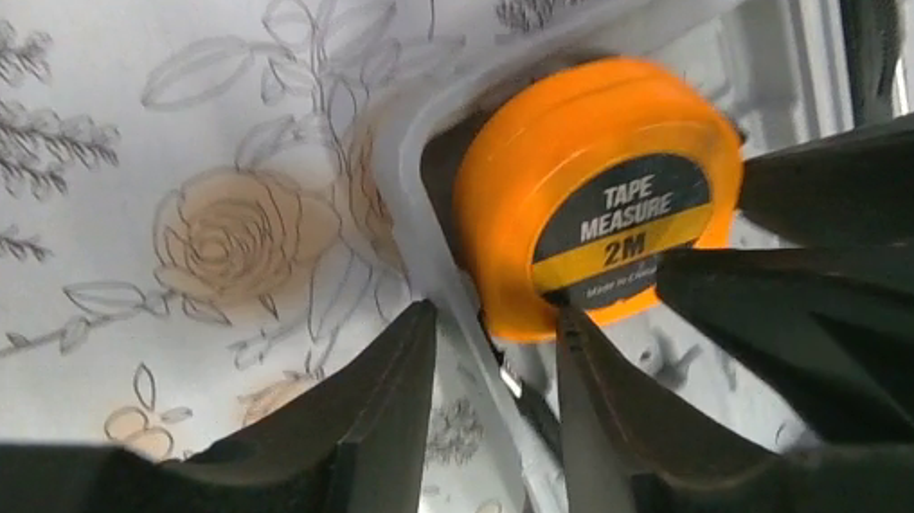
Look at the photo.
grip width for the tape measure at (607,166): 58 millimeters
distant one of the tool case at (740,15), the tape measure at (607,166): the tool case
